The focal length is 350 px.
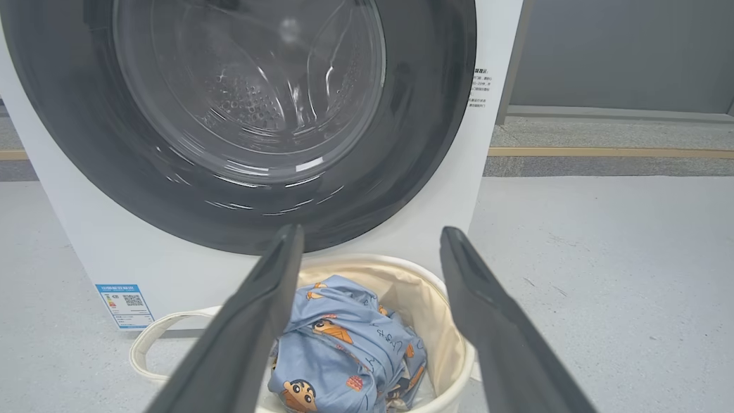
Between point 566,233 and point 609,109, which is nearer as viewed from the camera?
point 566,233

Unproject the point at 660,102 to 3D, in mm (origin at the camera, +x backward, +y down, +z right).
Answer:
(-1643, -532, 1486)

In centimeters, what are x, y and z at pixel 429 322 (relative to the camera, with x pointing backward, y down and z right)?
(-52.9, 18.4, 9.9)

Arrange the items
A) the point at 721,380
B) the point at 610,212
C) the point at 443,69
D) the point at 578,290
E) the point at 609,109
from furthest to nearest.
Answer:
the point at 609,109 → the point at 610,212 → the point at 578,290 → the point at 721,380 → the point at 443,69

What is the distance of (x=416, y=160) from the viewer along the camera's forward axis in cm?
46.5

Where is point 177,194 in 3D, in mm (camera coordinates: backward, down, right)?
(-473, -16, -255)

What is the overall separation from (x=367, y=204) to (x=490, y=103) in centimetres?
21.9

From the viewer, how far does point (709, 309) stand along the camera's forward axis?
76.9cm

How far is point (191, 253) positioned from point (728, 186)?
2.046 m

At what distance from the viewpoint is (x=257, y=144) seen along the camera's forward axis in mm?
509

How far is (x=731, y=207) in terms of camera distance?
3.988ft

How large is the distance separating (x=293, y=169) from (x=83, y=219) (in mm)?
326

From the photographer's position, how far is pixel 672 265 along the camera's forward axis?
0.917 meters

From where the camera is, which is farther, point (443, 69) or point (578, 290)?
point (578, 290)

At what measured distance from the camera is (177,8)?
415mm

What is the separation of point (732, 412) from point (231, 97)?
1.014 m

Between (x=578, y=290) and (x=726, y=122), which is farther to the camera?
(x=726, y=122)

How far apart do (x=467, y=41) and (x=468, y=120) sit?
0.366 ft

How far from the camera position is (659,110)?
1.663m

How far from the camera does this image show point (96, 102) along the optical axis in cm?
42.0

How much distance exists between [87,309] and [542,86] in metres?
1.863

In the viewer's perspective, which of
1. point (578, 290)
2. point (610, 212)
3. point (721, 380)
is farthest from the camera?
point (610, 212)

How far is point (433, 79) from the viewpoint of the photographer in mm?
414
